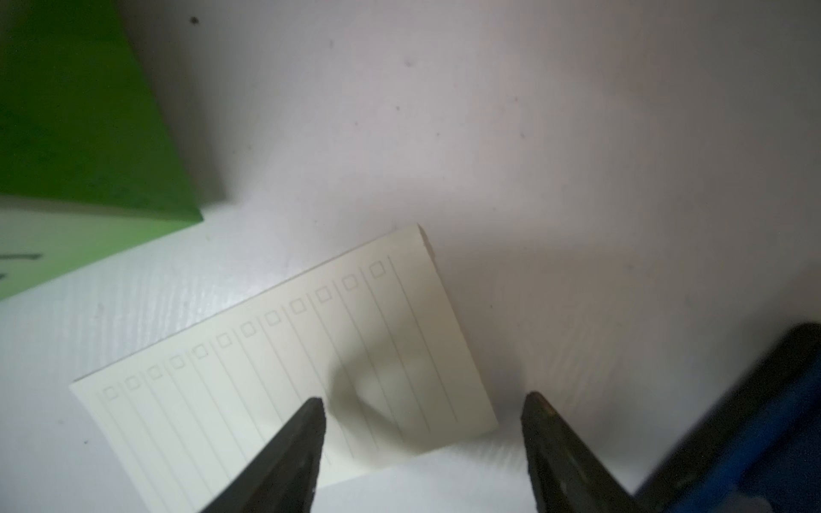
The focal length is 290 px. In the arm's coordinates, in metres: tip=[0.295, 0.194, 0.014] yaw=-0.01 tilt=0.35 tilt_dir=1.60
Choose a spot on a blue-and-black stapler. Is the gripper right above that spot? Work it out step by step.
Blue-and-black stapler: pixel (756, 421)
Going straight down, the gripper lands at: (419, 400)
Gap right in the picture ≈ 0.112 m
Gap up in the picture ≈ -0.002 m
Picture right, in the arm's axes = (cos(yaw), sin(yaw)) = (cos(-0.01), sin(-0.01)) = (1.000, -0.010)
Picture up, in the arm's axes = (-sin(yaw), cos(yaw)) = (0.010, 1.000)
Move = gap right · picture right + gap up · picture up = 0.112 · (1.000, -0.010) + (-0.002) · (0.010, 1.000) = (0.112, -0.003) m
Target = tip + move = (0.295, 0.194) + (0.112, -0.003) = (0.407, 0.191) m
Length of the move = √(0.112² + (-0.003)²) = 0.112 m
Lined up (within 0.02 m)? 0.112 ≥ 0.02, so no
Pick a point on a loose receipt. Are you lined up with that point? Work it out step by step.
Loose receipt: pixel (289, 378)
Going straight down, the gripper lands at: (419, 400)
Gap right in the picture ≈ -0.046 m
Gap up in the picture ≈ 0.008 m
Picture right, in the arm's axes = (cos(yaw), sin(yaw)) = (cos(-0.01), sin(-0.01)) = (1.000, -0.010)
Picture up, in the arm's axes = (-sin(yaw), cos(yaw)) = (0.010, 1.000)
Move = gap right · picture right + gap up · picture up = -0.046 · (1.000, -0.010) + 0.008 · (0.010, 1.000) = (-0.046, 0.008) m
Target = tip + move = (0.295, 0.194) + (-0.046, 0.008) = (0.249, 0.202) m
Length of the move = √((-0.046)² + 0.008²) = 0.047 m
Lined up (within 0.02 m)? 0.047 ≥ 0.02, so no
